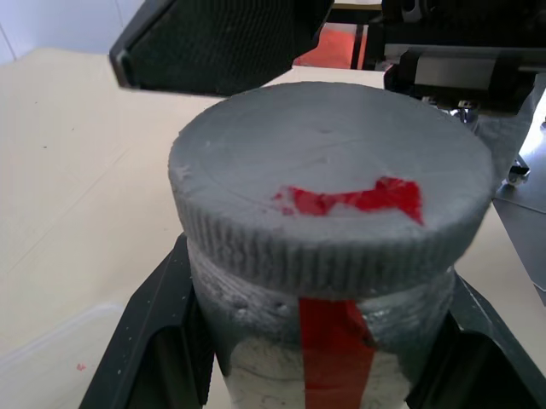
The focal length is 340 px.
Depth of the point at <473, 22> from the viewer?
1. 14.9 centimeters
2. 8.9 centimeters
2
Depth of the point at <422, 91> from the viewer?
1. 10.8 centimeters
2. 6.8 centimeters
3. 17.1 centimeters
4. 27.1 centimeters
1
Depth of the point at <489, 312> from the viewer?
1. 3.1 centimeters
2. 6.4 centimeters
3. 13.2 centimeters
2
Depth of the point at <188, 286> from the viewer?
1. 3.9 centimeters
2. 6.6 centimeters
2
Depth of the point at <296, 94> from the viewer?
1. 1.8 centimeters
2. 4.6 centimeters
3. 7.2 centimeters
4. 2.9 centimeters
3
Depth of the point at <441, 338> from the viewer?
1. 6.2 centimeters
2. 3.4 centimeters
1
